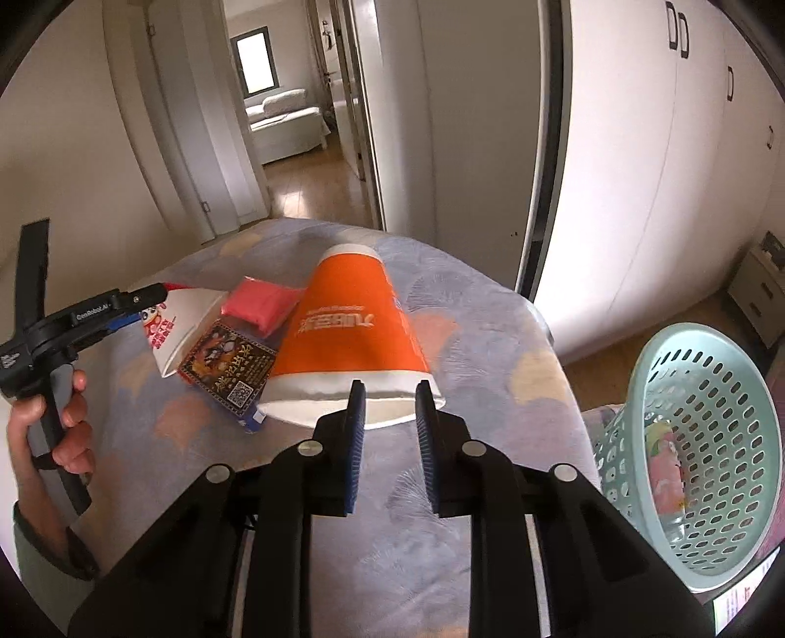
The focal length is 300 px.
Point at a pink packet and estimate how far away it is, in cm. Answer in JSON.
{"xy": [259, 305], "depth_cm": 22.5}
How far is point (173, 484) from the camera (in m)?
0.15
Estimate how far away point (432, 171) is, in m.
0.93
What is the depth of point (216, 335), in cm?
20.6
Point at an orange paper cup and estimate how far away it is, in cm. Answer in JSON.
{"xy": [351, 338], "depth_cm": 15.4}
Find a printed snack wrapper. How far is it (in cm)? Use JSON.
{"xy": [227, 366], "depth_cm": 18.9}
